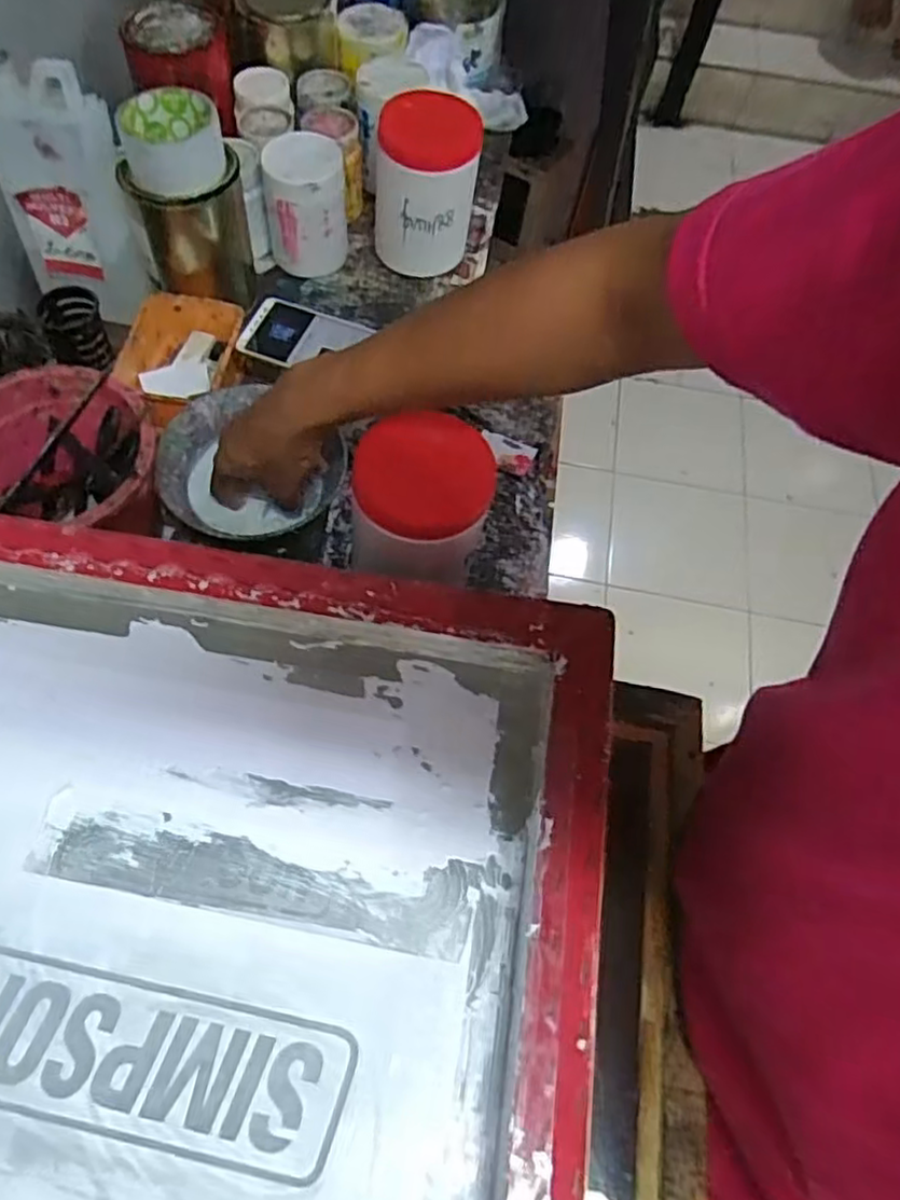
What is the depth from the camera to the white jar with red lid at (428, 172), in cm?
74.2
